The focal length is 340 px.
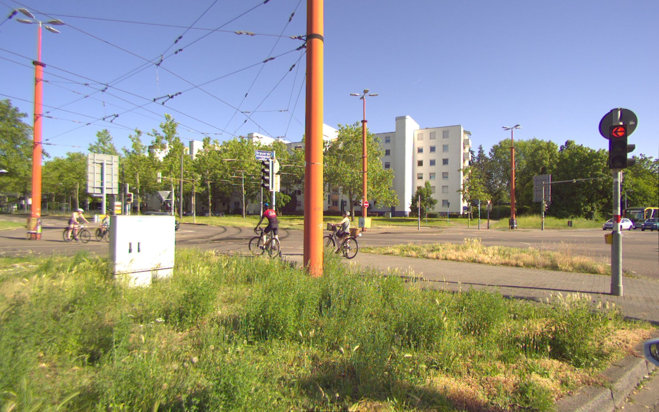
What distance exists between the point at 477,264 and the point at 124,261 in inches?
352

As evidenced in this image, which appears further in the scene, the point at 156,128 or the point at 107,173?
the point at 156,128

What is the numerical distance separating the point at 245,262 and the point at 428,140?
70.4m

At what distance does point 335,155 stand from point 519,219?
100 ft

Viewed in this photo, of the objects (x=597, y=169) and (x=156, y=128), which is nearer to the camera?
(x=156, y=128)

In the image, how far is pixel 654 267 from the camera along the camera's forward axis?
9670mm

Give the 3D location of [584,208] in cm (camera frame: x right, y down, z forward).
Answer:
(4480, 1, 5998)

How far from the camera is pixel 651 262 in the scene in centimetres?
1048

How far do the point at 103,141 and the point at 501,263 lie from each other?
62.3 m

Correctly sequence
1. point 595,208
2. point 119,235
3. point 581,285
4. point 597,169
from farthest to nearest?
point 595,208 → point 597,169 → point 581,285 → point 119,235

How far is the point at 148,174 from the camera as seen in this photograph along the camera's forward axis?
233 ft

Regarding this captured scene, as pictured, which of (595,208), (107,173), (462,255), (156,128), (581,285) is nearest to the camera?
(581,285)

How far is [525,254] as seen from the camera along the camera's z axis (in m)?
10.6

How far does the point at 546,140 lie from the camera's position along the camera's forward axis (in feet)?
247

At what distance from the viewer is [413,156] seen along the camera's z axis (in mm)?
73722

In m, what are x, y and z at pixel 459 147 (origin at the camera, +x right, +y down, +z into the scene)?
(26.11, -12.12, 69.51)

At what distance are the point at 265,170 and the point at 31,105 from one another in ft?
56.6

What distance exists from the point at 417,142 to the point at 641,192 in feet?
133

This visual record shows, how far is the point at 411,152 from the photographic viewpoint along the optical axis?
73831 millimetres

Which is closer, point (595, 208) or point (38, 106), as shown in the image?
point (38, 106)

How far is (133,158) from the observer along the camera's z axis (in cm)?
5057

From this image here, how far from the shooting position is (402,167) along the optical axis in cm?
7061

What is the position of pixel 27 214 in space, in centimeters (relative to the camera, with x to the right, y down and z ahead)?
(-1789, 33, 1989)
